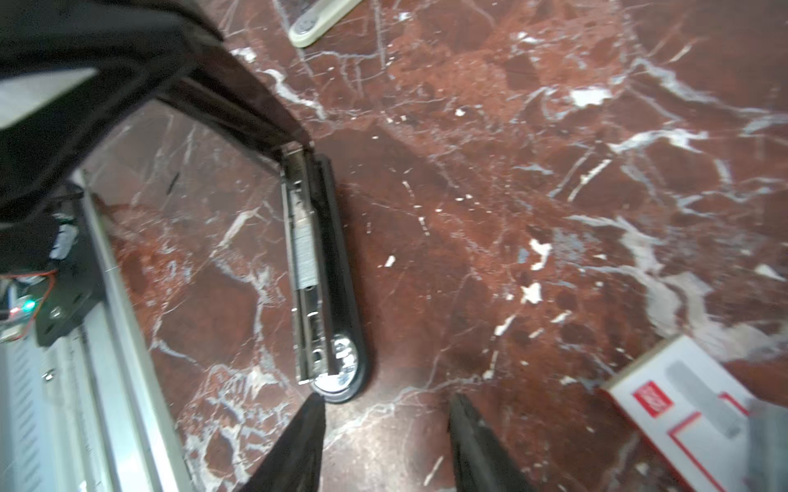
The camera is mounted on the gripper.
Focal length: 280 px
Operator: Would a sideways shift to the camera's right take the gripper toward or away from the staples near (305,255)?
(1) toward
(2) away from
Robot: (2) away from
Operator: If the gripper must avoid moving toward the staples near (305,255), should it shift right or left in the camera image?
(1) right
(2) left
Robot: (1) right
